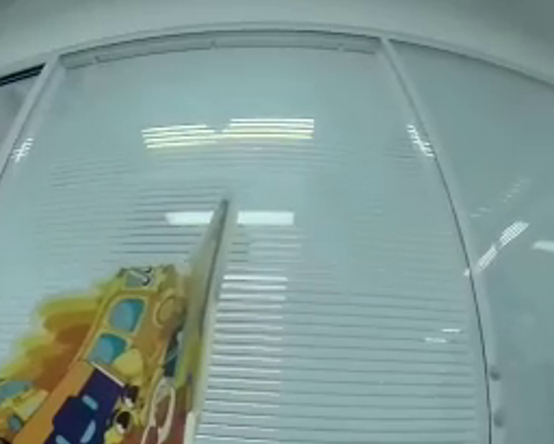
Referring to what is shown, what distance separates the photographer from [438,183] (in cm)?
91.5

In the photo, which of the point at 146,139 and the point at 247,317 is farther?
the point at 146,139

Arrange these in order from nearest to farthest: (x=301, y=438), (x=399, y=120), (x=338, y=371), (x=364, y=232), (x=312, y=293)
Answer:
(x=301, y=438), (x=338, y=371), (x=312, y=293), (x=364, y=232), (x=399, y=120)

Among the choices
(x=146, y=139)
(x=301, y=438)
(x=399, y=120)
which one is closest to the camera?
(x=301, y=438)

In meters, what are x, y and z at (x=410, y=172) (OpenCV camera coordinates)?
(0.355, -0.141, 0.926)

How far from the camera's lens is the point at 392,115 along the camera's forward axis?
1.07 m

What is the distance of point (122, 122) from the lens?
960 mm

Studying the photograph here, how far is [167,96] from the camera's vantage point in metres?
1.04

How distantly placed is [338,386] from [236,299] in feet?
0.86

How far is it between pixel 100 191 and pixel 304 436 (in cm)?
75.1

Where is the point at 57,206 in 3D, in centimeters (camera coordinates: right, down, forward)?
(-56.3, -7.2, 75.2)

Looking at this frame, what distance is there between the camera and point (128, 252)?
0.69 metres

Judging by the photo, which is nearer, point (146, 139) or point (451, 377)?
point (451, 377)

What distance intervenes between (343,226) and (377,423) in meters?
0.43

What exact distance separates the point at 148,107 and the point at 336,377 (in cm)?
93.8

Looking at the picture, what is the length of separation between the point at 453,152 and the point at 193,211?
768mm

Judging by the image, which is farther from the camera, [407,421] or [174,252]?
[174,252]

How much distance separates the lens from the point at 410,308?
688 millimetres

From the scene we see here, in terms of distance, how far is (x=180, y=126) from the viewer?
0.95 m

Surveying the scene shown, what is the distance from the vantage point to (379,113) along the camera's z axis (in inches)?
42.10

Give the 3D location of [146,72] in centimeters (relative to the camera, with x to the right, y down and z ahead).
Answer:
(-43.3, -56.1, 113.6)

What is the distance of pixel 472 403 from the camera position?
1.918 feet

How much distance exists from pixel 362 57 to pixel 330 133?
51.6 cm
